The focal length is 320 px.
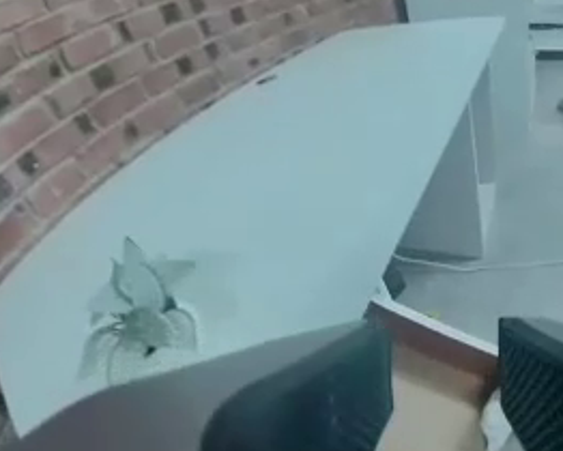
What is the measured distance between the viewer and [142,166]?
0.648 m

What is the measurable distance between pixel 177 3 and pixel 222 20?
0.404ft

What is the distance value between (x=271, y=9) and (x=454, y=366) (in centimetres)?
94.6

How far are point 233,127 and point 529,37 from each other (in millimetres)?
1303

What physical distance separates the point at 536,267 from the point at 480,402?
72.0 centimetres

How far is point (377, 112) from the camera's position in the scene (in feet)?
1.484

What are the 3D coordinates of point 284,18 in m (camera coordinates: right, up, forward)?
(-0.035, 0.587, 0.865)

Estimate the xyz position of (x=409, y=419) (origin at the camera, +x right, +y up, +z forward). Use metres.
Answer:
(0.135, -0.252, 0.375)

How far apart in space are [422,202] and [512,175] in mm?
594

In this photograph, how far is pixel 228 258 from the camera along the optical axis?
13.41 inches

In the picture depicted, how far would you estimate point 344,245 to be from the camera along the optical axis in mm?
284

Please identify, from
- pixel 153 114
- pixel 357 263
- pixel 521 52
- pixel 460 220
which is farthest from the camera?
pixel 521 52

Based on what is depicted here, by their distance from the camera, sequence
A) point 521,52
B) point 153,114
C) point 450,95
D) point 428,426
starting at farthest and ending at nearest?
1. point 521,52
2. point 153,114
3. point 450,95
4. point 428,426

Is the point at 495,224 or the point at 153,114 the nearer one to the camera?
the point at 153,114

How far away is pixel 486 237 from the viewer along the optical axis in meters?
0.995

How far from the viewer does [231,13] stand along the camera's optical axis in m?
0.752

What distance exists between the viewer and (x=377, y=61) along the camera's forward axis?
0.646 m

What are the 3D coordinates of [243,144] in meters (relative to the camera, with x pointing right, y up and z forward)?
(-0.064, 0.126, 0.543)

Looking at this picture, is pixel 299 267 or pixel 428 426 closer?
pixel 299 267

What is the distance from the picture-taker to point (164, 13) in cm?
65.0

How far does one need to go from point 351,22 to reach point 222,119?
751 mm

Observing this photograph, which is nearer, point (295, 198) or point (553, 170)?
point (295, 198)

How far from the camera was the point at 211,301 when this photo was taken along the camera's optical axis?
307 mm
